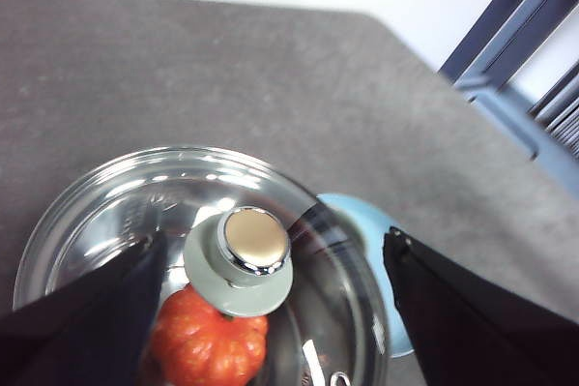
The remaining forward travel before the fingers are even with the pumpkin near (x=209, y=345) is 4 inches.
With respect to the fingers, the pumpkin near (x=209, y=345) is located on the left.
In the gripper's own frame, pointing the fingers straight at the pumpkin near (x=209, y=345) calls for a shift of 2 inches to the left and 6 inches down.
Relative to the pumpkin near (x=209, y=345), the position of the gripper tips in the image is higher.
